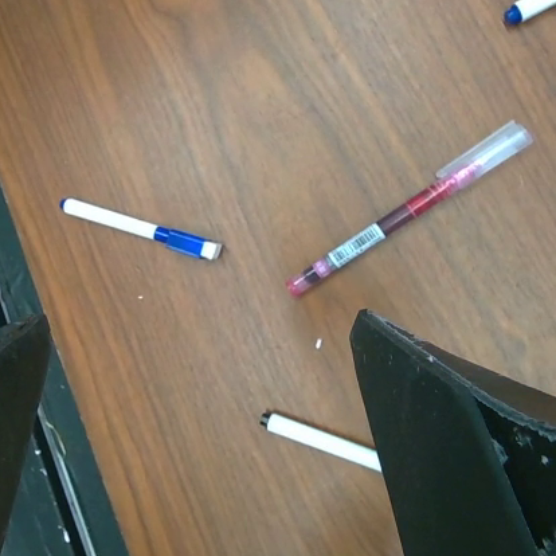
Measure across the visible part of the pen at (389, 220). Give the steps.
Physical size ≈ 14.1 cm
Opposite edges: (289, 288), (525, 129)
Size in pixels = √((525 − 289)² + (288 − 129)²) = 285 px
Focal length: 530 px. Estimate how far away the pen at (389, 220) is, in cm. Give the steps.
Distance = focal length × physical size ÷ size in pixels = 530 × 14.1 ÷ 285 = 26.2 cm
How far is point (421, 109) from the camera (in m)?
0.278
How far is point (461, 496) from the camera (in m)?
0.087
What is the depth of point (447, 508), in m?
0.092
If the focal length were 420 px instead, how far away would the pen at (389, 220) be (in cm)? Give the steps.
Distance = focal length × physical size ÷ size in pixels = 420 × 14.1 ÷ 285 = 20.8 cm
